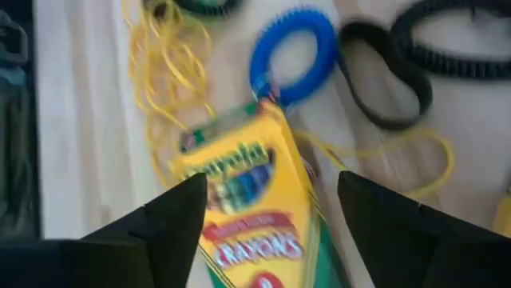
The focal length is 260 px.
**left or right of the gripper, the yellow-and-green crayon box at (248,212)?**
left

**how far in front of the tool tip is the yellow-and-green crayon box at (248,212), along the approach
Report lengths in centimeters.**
2.7 centimetres

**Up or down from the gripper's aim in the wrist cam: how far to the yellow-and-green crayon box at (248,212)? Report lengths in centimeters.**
down 3.2 centimetres

